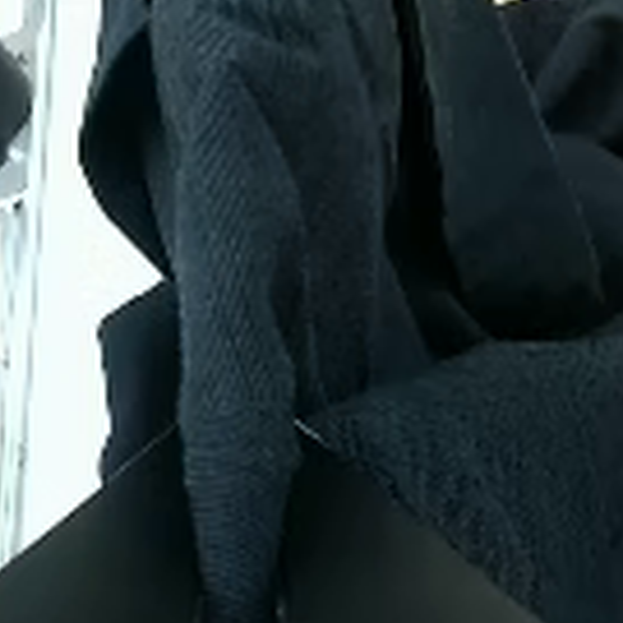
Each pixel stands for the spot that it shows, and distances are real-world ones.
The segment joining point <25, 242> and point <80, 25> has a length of 21.3 centimetres.
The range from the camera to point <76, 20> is 76.6 centimetres.
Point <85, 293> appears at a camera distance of 58.2 centimetres.
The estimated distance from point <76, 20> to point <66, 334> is 30.4 centimetres.
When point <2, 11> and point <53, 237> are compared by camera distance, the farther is point <2, 11>.
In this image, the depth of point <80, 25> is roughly 75.9 centimetres.
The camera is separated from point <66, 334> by 56.7 centimetres.
